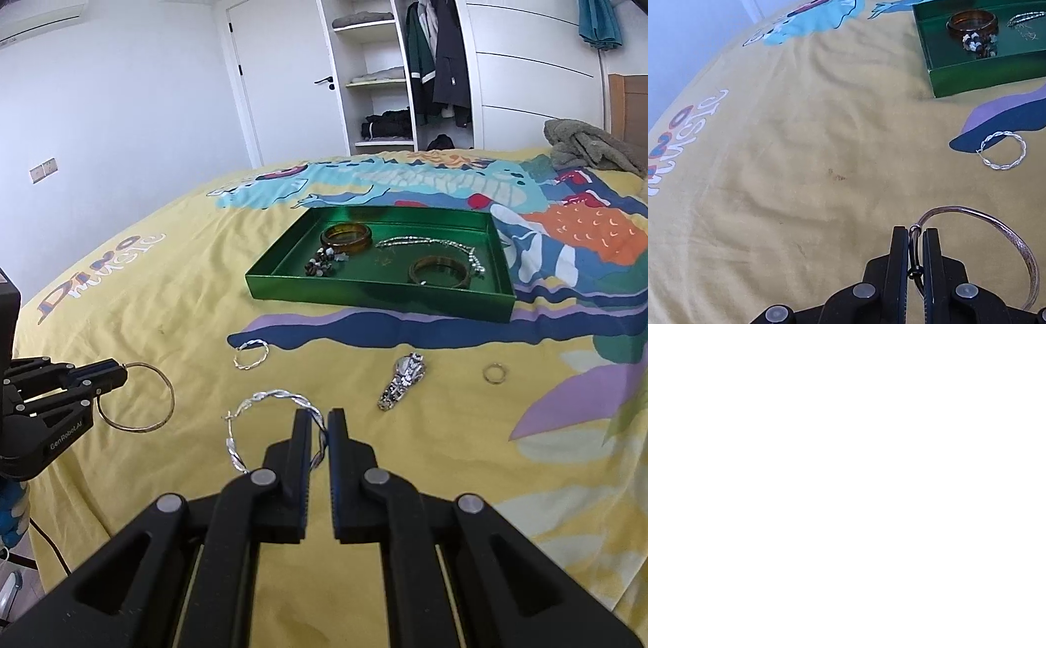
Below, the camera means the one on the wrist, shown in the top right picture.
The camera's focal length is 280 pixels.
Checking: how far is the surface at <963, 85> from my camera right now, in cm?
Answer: About 25.6 cm
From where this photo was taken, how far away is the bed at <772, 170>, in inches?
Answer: About 11.8 in
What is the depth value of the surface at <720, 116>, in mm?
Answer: About 478 mm
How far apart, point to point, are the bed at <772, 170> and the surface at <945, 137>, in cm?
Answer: About 18.2 cm
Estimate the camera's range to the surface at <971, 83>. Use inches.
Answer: About 9.9 in
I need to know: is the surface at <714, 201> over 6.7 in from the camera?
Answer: Yes
